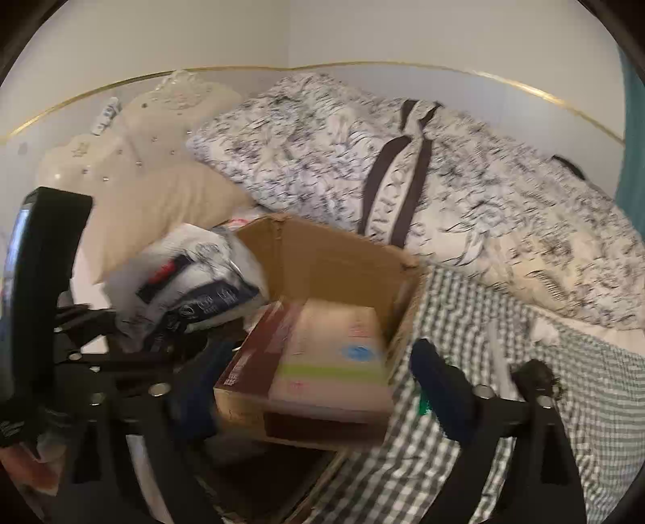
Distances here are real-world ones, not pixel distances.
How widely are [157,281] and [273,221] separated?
0.676 ft

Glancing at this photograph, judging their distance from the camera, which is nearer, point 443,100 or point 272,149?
point 272,149

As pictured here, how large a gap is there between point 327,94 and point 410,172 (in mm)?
431

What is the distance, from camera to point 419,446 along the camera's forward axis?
8.50 inches

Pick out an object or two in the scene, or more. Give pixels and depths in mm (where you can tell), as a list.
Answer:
- checked blanket [463,322]: 365 mm
- flat brown-and-cream carton [319,363]

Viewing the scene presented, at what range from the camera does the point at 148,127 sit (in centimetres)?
77.5

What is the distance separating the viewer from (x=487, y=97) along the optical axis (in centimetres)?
75.9

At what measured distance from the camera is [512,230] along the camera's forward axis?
39.3cm

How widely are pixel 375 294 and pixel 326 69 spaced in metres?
1.545

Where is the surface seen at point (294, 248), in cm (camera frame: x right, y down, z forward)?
(-4.0, -3.1, 35.0)

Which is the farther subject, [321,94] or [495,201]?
[321,94]

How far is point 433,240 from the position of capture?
45.0 centimetres

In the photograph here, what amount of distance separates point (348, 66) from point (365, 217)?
4.011 feet

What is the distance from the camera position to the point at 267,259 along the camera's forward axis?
35.9cm

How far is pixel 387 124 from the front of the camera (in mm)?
679

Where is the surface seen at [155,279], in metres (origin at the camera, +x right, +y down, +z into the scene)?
(-0.120, 0.006, 0.150)

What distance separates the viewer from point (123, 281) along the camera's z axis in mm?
139

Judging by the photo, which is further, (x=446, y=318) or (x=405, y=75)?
(x=405, y=75)
